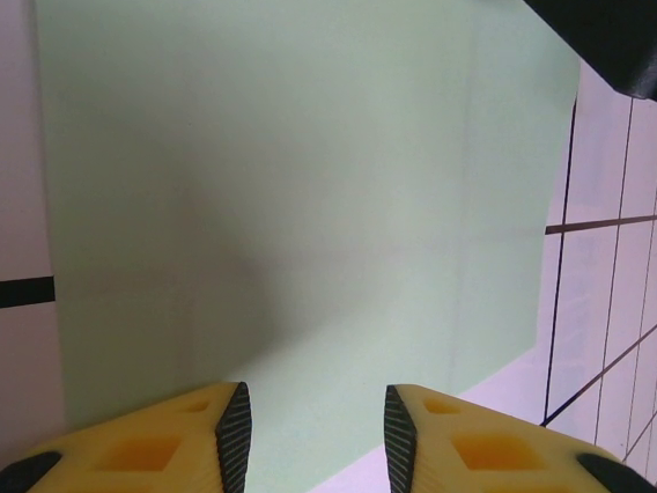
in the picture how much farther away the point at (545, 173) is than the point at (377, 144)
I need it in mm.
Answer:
82 millimetres
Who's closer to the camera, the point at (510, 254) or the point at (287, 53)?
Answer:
the point at (287, 53)
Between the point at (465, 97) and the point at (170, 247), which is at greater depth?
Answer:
the point at (465, 97)
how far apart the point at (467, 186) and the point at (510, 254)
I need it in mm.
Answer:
46 millimetres
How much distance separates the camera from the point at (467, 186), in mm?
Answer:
155 millimetres
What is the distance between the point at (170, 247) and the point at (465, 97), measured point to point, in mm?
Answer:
109 millimetres
